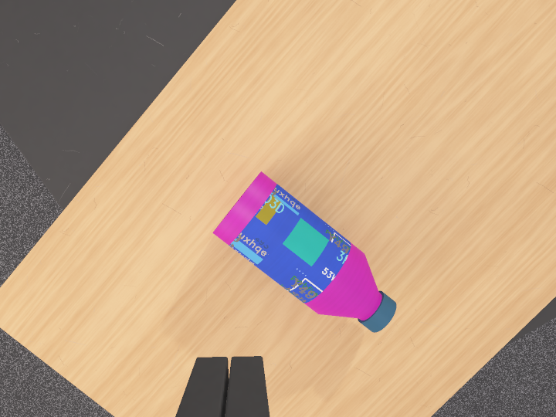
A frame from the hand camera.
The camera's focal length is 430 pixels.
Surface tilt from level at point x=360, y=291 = 35°
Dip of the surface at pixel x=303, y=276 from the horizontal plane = 16°
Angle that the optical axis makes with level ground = 81°
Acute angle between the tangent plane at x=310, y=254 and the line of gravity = 75°
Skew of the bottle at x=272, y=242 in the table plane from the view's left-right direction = 39°
